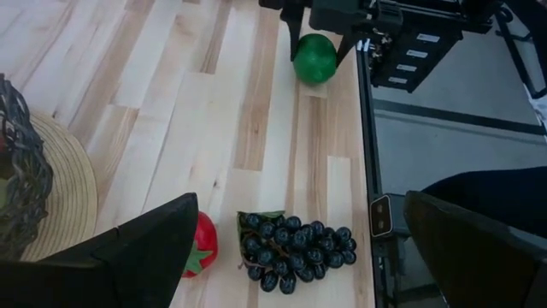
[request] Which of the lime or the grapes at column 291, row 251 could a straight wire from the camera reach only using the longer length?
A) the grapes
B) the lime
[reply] B
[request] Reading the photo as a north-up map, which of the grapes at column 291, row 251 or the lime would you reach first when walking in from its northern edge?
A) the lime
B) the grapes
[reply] A
